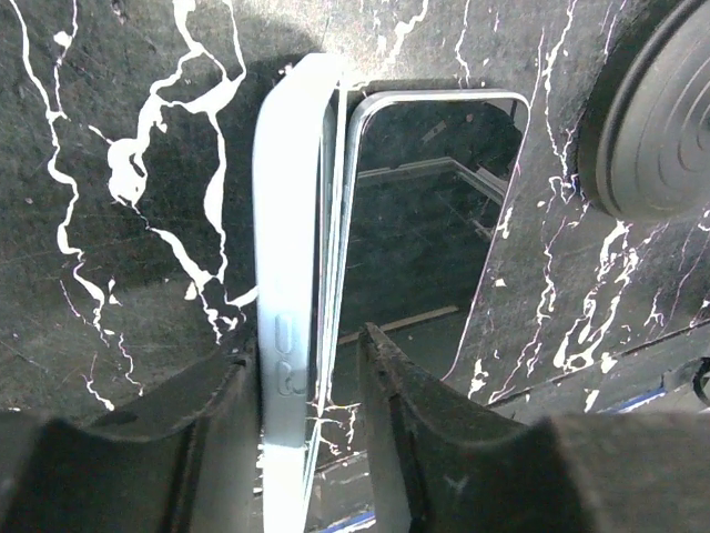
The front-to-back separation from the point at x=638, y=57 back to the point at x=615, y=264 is 9.0 cm.
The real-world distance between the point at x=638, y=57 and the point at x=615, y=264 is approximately 12.6 cm.
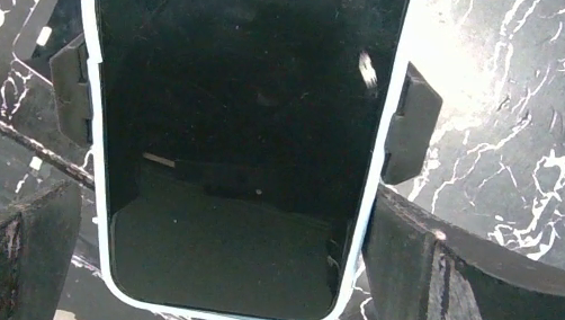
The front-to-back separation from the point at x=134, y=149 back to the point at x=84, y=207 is 30.6 cm.
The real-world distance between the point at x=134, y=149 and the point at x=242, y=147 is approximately 2.8 cm.
